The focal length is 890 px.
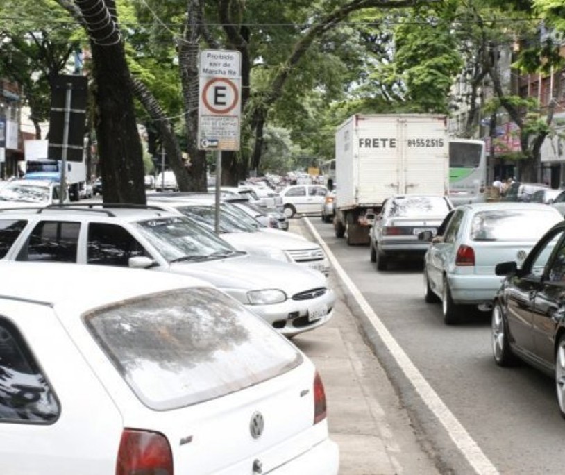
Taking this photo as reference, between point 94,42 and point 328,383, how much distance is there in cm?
639

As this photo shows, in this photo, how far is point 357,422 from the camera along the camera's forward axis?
6.79 meters

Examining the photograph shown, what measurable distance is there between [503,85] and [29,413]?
165ft

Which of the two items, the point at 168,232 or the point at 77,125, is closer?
the point at 168,232

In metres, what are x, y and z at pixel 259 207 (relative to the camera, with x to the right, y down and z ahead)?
(-0.57, -0.75, 22.45)

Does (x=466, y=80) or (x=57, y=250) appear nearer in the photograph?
(x=57, y=250)

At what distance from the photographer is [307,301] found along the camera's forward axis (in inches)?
356

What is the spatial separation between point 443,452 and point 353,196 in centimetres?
1734

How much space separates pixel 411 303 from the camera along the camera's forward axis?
1341cm

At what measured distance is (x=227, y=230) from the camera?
13.5m

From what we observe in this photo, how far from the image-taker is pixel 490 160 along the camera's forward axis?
47406 millimetres

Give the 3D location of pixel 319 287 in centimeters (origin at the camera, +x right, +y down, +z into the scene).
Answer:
(39, 53, 938)

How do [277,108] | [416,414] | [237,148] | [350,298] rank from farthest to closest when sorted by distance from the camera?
[277,108]
[350,298]
[237,148]
[416,414]

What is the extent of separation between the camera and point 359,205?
76.6ft

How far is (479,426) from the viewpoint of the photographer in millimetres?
6723

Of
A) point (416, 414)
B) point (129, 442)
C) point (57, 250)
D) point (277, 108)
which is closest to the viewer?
point (129, 442)

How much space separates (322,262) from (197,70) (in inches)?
356

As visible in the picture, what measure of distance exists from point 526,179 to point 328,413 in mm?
38665

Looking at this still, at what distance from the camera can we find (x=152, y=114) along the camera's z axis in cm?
1941

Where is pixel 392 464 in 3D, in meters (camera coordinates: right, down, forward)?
(0.73, 1.50, 5.85)

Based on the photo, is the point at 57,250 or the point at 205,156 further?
the point at 205,156

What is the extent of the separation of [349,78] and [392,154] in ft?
52.8

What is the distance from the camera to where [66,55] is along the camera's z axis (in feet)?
155
